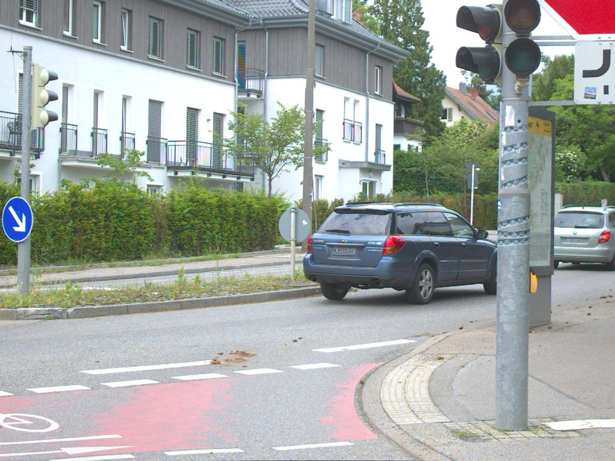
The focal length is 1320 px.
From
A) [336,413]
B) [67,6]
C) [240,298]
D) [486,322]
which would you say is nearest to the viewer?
[336,413]

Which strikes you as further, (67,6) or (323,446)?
(67,6)

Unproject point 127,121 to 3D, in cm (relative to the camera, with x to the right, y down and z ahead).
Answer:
(-625, -374, 4561)

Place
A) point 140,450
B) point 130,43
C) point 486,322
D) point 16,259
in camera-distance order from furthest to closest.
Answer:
1. point 130,43
2. point 16,259
3. point 486,322
4. point 140,450

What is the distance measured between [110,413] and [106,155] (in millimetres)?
35794

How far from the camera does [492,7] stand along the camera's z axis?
900 centimetres

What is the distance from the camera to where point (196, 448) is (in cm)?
836

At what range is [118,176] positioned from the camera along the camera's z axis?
40.1m

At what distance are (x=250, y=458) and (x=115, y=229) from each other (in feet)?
84.4

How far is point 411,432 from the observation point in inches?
357

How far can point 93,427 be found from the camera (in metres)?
9.12

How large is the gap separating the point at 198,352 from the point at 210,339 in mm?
1147

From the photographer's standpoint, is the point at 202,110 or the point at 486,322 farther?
the point at 202,110

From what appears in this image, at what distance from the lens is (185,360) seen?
1292cm

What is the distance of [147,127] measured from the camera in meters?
47.0

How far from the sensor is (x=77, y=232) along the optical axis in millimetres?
32484

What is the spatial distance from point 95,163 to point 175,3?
29.3 feet

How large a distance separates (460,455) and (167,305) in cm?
1036

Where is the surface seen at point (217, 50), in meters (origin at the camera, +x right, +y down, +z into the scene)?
(-3.55, -7.02, 51.75)

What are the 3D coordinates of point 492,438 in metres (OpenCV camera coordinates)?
(1.25, 1.39, 8.86)

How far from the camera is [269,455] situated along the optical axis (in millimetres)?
8162

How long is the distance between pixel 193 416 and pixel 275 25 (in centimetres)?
5097
